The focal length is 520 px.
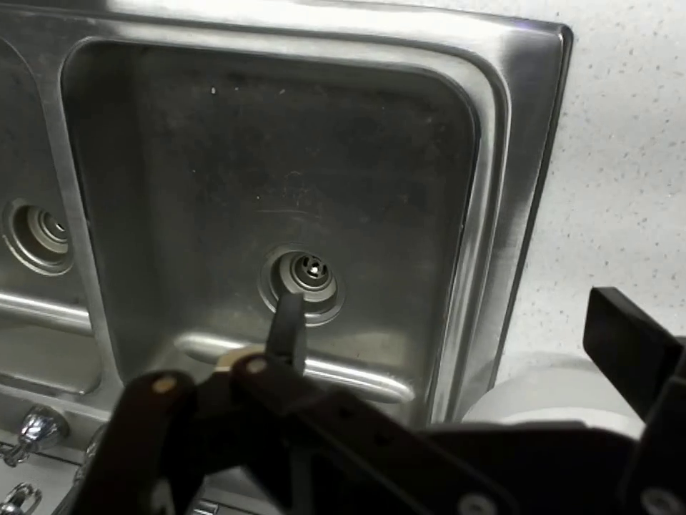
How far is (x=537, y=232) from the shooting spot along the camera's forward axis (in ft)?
1.31

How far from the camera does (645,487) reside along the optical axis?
2.82 inches

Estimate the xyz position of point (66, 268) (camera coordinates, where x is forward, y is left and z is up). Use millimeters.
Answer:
(732, 385, -15)

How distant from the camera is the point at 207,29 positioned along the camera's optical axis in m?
0.39

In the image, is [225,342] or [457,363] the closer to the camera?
[457,363]

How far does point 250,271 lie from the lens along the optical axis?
0.65m

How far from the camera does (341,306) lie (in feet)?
2.10

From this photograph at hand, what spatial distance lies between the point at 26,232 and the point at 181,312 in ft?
0.86

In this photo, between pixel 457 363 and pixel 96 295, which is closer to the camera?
pixel 457 363

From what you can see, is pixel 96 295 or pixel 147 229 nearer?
pixel 96 295

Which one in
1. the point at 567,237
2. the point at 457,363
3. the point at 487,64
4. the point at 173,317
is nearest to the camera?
the point at 487,64

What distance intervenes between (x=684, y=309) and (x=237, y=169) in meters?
0.44

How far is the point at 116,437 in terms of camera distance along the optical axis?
92 mm

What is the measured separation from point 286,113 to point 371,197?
0.409 ft

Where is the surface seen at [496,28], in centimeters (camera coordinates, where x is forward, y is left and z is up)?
(33.9, -10.0, 15.0)

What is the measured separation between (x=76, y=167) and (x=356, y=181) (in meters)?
0.27

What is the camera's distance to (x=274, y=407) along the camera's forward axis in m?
0.10

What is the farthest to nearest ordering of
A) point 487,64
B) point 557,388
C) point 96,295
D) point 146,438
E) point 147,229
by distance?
point 147,229
point 96,295
point 557,388
point 487,64
point 146,438

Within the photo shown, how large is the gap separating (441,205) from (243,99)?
0.23m

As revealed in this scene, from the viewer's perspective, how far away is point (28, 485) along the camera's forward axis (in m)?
0.69

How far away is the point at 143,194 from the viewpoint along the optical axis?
1.939 ft

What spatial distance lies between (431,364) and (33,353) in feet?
1.74

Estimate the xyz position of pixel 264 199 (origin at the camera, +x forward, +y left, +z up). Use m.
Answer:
(0.595, 0.089, 0.067)
